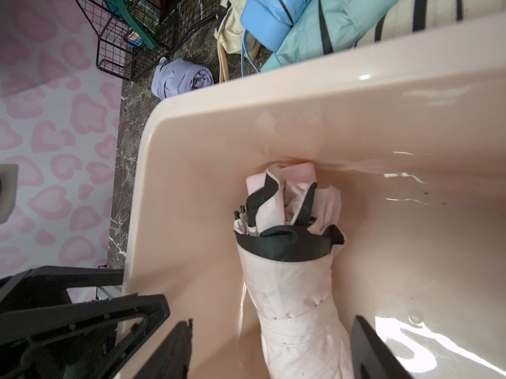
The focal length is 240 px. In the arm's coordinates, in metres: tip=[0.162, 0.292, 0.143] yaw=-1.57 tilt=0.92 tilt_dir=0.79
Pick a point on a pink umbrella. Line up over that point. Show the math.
Pink umbrella: pixel (288, 273)
Going straight down, the gripper lands at: (375, 287)
Offset right in the image ~ -0.026 m
Offset up in the image ~ 0.015 m
Image right, in the arm's axes = (cos(yaw), sin(yaw)) = (cos(-1.57), sin(-1.57)) = (0.001, -1.000)
Image up, in the arm's axes = (-sin(yaw), cos(yaw)) = (1.000, 0.001)
Move = offset right * image right + offset up * image up = -0.026 * (0.001, -1.000) + 0.015 * (1.000, 0.001) = (0.015, 0.026) m
Target = tip + move = (0.162, 0.292) + (0.015, 0.026) = (0.177, 0.318) m
Distance to move = sqrt(0.015**2 + 0.026**2) = 0.030 m
Lined up already (within 0.02 m)? 0.030 >= 0.02, so no
